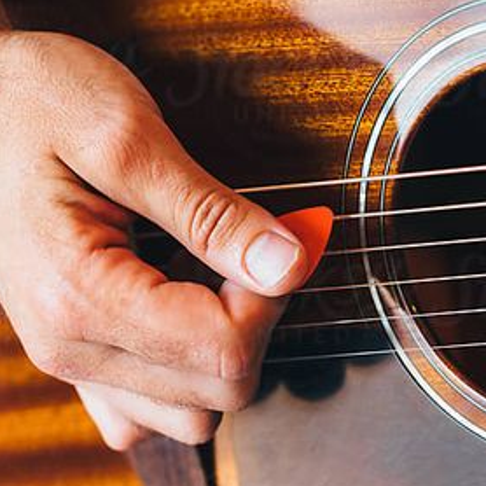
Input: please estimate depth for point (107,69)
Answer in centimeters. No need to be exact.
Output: 38 cm
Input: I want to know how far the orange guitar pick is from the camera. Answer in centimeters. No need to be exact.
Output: 38 cm
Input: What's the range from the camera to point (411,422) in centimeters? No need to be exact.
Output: 39 cm
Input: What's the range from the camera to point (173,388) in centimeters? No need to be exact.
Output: 38 cm
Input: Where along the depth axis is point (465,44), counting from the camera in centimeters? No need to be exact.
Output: 38 cm
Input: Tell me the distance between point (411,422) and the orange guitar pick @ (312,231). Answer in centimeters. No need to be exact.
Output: 6 cm
